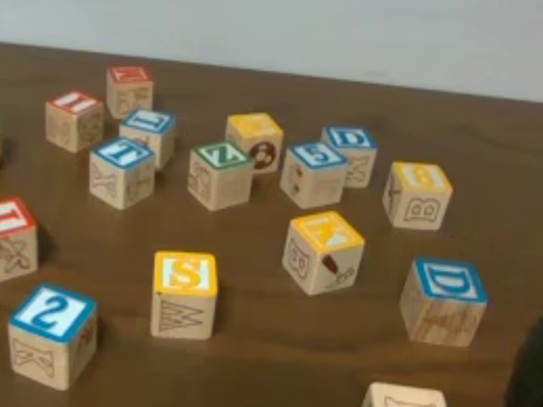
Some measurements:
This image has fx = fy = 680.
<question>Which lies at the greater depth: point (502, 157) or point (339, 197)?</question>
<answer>point (502, 157)</answer>
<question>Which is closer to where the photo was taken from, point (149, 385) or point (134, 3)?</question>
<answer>point (149, 385)</answer>
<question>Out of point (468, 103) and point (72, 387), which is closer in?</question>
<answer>point (72, 387)</answer>
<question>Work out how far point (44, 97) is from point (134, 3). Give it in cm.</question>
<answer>12.7</answer>
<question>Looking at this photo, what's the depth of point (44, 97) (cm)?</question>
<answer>51.6</answer>
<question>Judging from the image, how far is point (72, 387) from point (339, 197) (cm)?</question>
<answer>21.6</answer>
